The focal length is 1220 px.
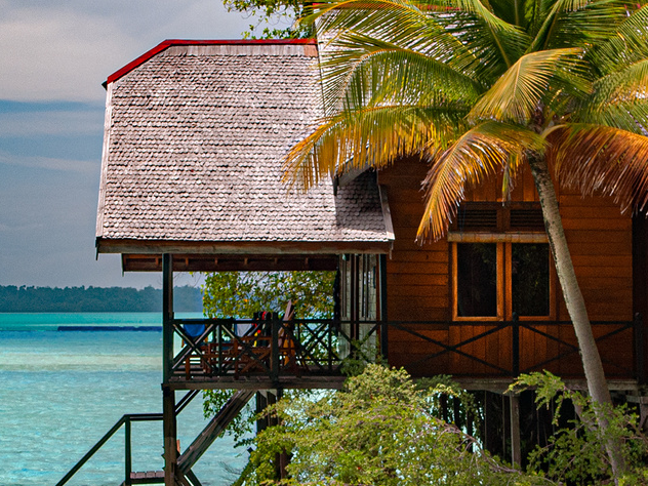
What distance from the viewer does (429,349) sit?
15.7 meters

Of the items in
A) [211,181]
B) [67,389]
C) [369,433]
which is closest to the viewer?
[369,433]

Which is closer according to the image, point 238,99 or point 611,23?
point 611,23

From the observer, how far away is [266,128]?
16716mm

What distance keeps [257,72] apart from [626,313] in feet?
20.6

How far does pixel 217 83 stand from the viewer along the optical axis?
17555 mm

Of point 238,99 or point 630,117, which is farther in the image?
point 238,99

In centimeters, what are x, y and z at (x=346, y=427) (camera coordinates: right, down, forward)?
(22, 188, 1248)

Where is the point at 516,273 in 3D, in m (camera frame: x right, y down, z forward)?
(2.53, 0.40, 16.13)

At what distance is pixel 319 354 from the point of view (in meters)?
15.8

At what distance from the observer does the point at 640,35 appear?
13.8m

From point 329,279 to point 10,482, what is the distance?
55.6ft

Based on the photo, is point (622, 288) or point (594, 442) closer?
point (594, 442)

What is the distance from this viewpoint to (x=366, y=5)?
13670 mm

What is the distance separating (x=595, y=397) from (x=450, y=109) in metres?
3.66

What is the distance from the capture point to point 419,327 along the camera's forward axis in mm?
15769

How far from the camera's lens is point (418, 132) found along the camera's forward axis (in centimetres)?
1407

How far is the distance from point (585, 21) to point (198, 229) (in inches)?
200

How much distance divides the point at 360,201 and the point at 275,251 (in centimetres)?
151

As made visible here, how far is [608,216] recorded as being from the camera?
16039mm

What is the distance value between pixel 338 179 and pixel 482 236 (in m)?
2.02

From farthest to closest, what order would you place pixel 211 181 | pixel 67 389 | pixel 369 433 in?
pixel 67 389 > pixel 211 181 > pixel 369 433

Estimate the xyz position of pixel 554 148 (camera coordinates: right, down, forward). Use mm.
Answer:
(2828, -1164, 15082)
